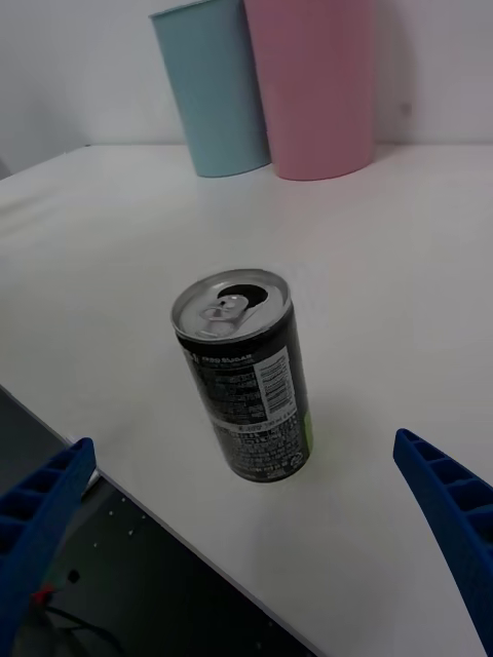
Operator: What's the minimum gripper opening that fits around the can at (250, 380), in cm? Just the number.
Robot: 4.9
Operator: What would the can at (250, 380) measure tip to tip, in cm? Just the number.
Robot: 11.2
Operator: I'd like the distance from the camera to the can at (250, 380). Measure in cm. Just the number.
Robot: 16.6
